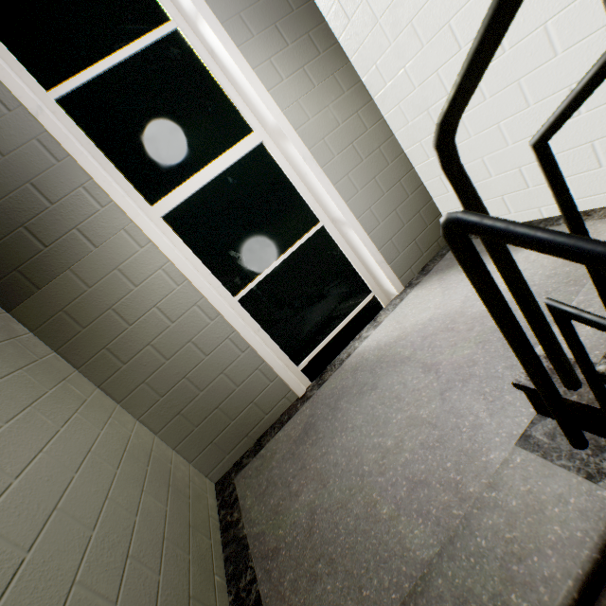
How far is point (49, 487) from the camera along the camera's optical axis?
1.13 meters

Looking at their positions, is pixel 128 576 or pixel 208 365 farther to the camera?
pixel 208 365

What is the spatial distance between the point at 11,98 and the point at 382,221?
8.43 feet

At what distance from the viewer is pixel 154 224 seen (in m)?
2.13

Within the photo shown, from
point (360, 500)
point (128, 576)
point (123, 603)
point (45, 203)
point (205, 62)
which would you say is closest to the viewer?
point (123, 603)

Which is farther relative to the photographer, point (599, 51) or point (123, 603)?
point (599, 51)

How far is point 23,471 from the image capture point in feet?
3.58

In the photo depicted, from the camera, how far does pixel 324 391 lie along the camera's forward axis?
7.48ft

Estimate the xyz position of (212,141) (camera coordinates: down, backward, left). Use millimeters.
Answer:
(-1226, -2301, 687)

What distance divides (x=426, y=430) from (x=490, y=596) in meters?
0.62

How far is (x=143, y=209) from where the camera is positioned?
2143mm

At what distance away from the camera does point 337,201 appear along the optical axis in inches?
96.8

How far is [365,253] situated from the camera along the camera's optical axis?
2.63 metres

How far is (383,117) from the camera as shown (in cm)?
259

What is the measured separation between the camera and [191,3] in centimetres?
202

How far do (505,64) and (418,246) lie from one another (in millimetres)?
1354

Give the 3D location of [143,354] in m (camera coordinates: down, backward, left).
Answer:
(0.35, -2.05, 1.08)

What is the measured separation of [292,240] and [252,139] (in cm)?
83

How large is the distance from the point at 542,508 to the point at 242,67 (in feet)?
9.39

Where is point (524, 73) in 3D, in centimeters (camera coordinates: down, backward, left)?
(-129, -171, -125)

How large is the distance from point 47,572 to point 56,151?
6.81ft

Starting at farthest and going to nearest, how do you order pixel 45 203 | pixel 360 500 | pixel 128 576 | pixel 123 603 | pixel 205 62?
pixel 205 62 → pixel 45 203 → pixel 360 500 → pixel 128 576 → pixel 123 603

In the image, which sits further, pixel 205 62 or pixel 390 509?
pixel 205 62
